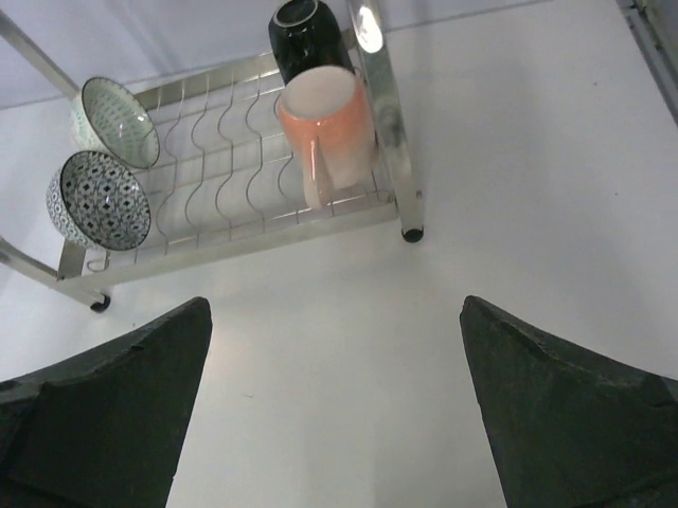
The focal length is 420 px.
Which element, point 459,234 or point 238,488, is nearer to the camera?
point 238,488

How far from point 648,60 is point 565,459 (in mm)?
581

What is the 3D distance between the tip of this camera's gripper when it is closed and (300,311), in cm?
28.5

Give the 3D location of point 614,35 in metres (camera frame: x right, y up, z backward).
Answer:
(0.341, 0.273, -0.512)

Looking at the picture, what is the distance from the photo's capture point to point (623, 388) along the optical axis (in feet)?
0.23

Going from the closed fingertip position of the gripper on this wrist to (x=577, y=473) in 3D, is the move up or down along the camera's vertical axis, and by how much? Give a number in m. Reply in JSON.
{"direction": "down", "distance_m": 0.025}

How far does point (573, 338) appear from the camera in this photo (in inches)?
14.02

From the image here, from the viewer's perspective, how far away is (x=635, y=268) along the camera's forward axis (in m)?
0.37

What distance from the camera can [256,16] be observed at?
25.07 inches

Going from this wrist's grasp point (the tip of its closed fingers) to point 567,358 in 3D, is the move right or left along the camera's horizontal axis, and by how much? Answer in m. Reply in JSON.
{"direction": "right", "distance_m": 0.051}

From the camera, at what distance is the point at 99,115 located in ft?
1.65

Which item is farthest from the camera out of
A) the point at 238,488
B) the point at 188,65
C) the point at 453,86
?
the point at 188,65

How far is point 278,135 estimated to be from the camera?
556mm

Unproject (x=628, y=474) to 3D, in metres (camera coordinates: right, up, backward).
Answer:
(0.046, -0.036, -0.066)

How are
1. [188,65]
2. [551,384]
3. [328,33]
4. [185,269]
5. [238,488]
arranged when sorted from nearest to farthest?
[551,384] < [238,488] < [328,33] < [185,269] < [188,65]

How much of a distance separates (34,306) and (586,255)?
634mm

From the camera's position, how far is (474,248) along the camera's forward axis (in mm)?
417

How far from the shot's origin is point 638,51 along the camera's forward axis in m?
0.49

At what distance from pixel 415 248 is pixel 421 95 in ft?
0.74

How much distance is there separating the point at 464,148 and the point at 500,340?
40.6 centimetres

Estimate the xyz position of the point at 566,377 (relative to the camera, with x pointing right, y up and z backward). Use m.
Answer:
(0.045, -0.025, -0.082)

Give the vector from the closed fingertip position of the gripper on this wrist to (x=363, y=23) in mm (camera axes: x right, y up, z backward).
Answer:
(16, 170, -124)

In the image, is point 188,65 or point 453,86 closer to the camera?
point 453,86

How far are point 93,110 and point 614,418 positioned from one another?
1.930 ft

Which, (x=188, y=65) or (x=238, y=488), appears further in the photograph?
(x=188, y=65)

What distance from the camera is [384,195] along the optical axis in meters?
0.47

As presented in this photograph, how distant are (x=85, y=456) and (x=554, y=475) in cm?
9.3
